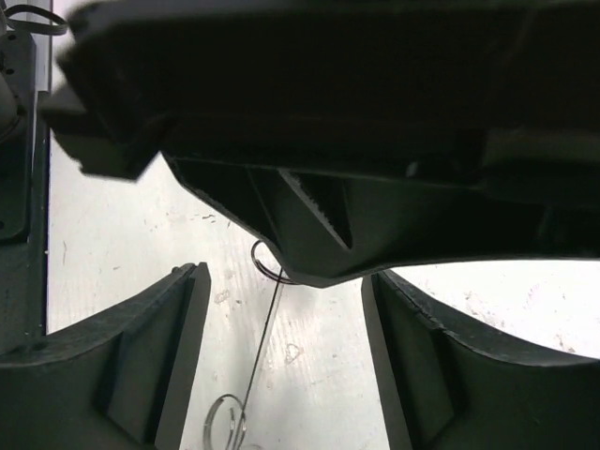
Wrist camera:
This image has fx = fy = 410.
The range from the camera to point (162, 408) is 3.8 inches.
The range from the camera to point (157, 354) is 3.7 inches.
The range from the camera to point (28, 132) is 11.8 inches.
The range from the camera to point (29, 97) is 12.4 inches.
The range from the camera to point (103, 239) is 11.0 inches.
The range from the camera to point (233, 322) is 10.6 inches.
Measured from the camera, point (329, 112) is 1.8 inches away.
